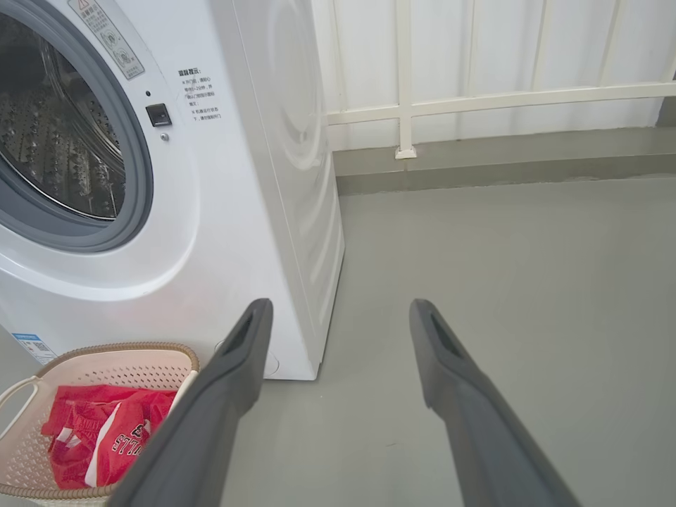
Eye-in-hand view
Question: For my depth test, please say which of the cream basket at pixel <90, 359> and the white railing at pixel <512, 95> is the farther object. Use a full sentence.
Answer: Looking at the cream basket at pixel <90, 359> and the white railing at pixel <512, 95>, the one further back is the white railing.

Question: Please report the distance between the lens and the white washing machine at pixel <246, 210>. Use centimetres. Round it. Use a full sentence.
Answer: The depth of the white washing machine at pixel <246, 210> is 38 centimetres.

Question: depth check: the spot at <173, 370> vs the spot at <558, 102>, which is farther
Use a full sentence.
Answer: Between the spot at <173, 370> and the spot at <558, 102>, the greater distance from the camera belongs to the spot at <558, 102>.

